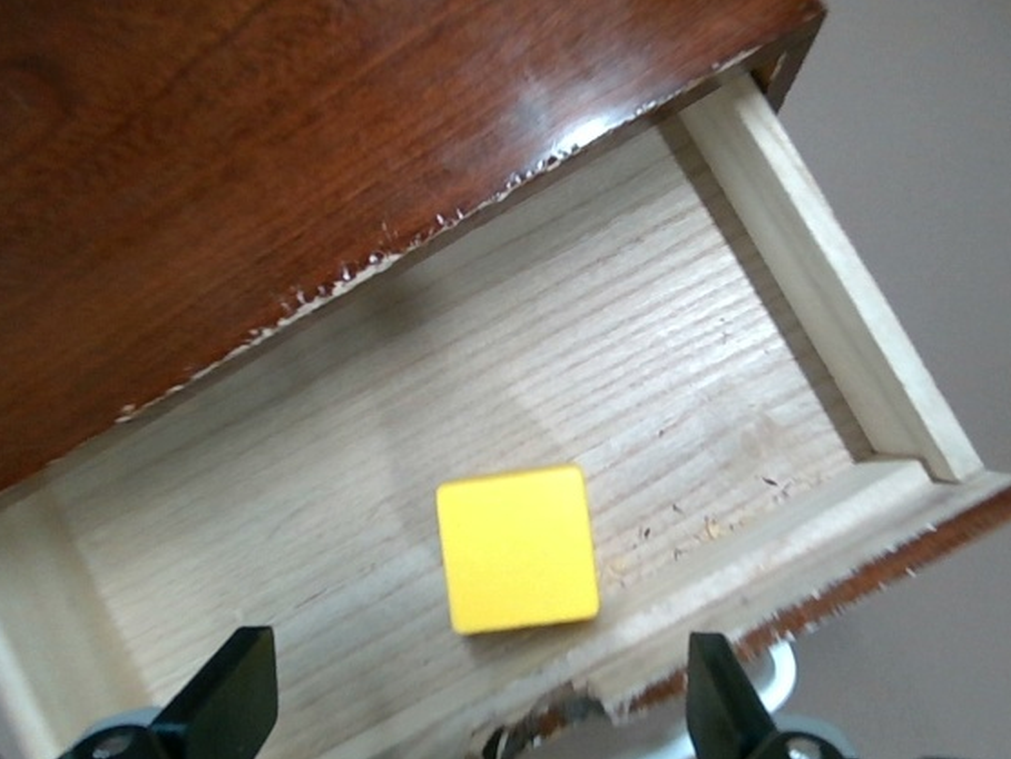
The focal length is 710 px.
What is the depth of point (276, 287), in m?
0.200
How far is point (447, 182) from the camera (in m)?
0.199
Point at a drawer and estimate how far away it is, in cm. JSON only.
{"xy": [668, 322], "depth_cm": 27.8}
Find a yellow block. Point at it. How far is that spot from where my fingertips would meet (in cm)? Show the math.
Where the fingertips would meet: pixel (488, 649), depth: about 16.4 cm
Yellow block: pixel (516, 527), depth: about 22.9 cm
Forward = object depth - fingertip depth = 22.9 - 16.4 = 6.5 cm
Right of the fingertips: about 0.5 cm
Down from the fingertips: about -1.6 cm
Distance = sqrt(forward^2 + right^2 + down^2) = sqrt(6.5^2 + 0.5^2 + (-1.6)^2) = 6.7 cm
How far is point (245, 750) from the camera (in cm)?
13.4
